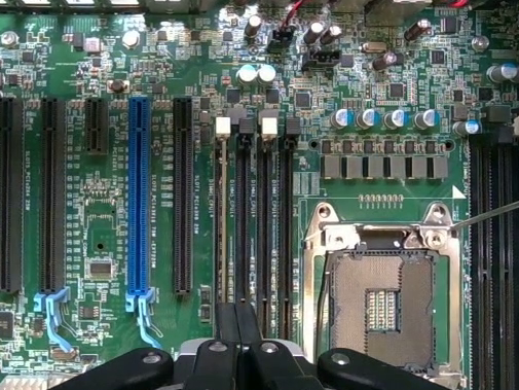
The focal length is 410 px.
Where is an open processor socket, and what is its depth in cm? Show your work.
Pixel: (382, 297)
Edges: (303, 295), (460, 295)
Apparent span = 460 − 303 = 157 px
True span ≈ 7.7 cm
Depth = focal length × true span ÷ apparent span = 410 × 7.7 ÷ 157 = 20.1 cm
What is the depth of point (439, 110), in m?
0.198
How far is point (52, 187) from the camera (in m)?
0.191
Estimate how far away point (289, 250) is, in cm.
19.3
